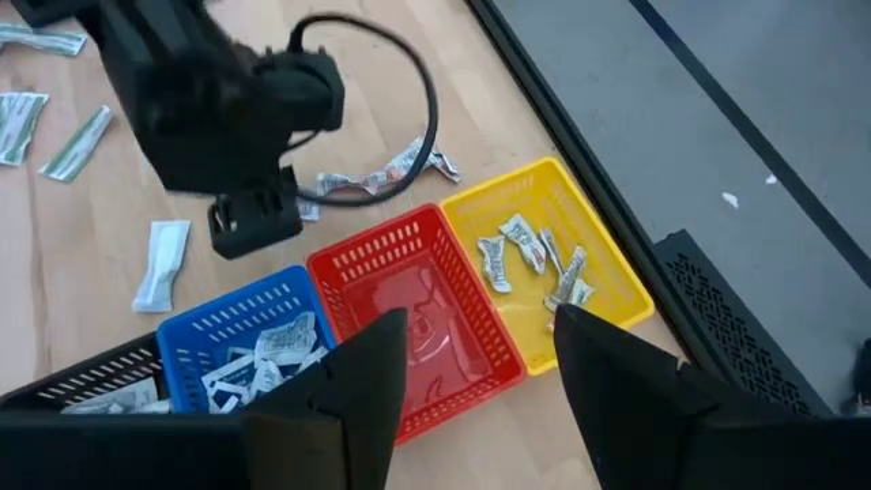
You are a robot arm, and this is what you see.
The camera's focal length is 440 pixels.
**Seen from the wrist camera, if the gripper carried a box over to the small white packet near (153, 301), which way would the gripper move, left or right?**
Left.

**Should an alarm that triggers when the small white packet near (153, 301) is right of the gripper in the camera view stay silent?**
Yes.

